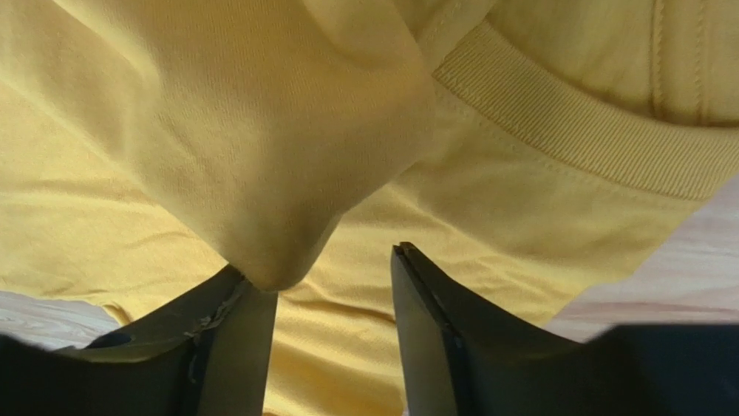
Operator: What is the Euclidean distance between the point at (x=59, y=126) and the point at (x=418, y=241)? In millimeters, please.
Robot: 146
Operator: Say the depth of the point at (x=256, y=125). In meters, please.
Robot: 0.109
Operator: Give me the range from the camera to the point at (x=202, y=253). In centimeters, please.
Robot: 20.8
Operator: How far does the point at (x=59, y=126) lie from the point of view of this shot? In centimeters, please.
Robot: 17.6
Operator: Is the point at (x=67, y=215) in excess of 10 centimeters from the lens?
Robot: Yep.
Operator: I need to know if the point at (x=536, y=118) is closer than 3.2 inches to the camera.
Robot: Nope.
